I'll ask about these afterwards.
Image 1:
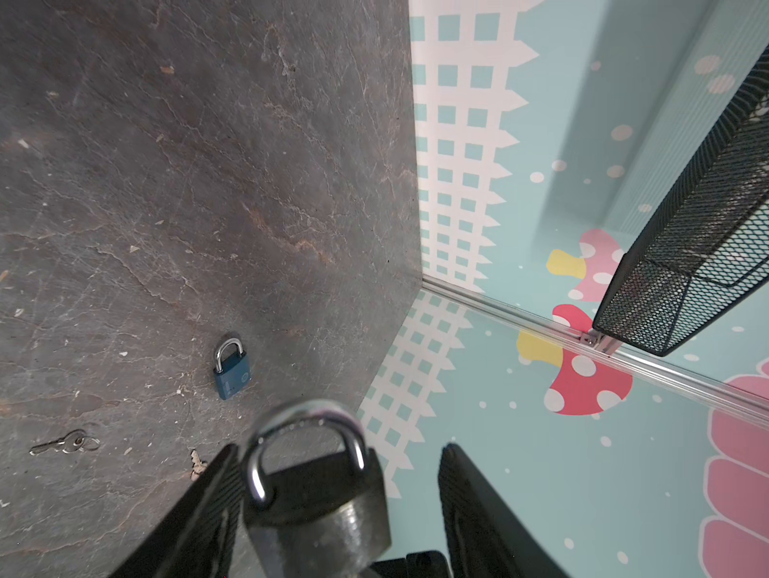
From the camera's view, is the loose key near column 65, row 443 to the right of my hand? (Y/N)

N.

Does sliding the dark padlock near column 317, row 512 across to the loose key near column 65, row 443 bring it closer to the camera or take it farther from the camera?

farther

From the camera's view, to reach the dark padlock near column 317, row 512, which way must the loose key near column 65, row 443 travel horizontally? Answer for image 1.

right

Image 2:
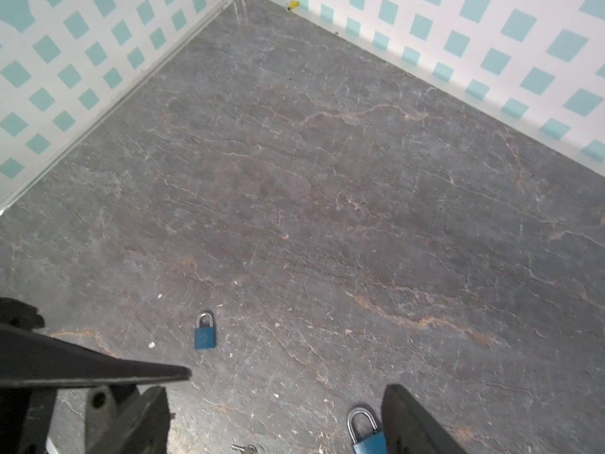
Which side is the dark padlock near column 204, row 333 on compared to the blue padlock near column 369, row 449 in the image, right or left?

left

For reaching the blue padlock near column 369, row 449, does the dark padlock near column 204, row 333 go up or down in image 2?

down

